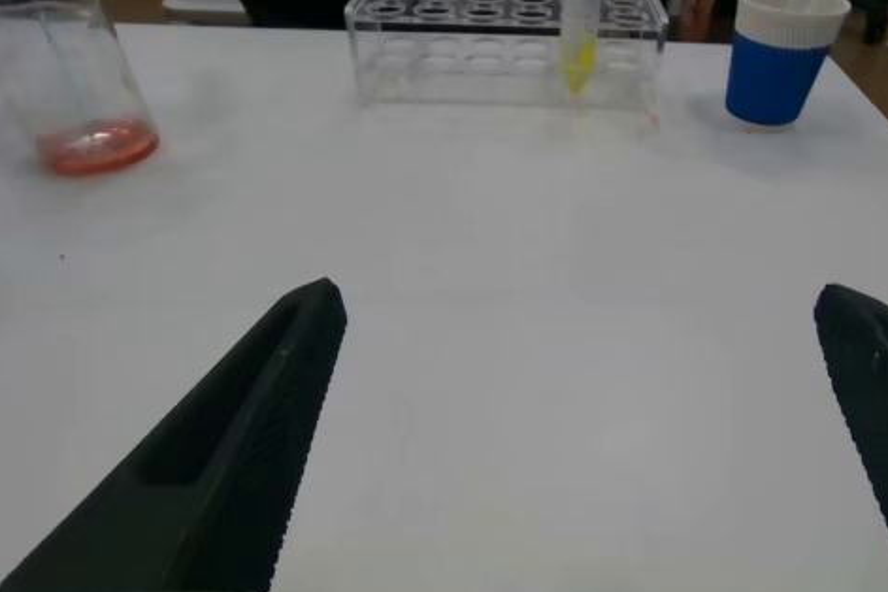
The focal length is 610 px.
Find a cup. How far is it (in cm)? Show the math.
Location: (789, 12)
Endpoints: (735, 52), (823, 61)
Span in the image = √((823 − 735)² + (61 − 52)²) = 88 px
Actual span ≈ 6.2 cm
Depth = focal length × actual span / span in the image = 610 × 6.2 / 88 = 43.0 cm
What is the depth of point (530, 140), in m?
0.462
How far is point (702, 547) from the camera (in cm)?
23.5
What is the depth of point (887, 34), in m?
2.755
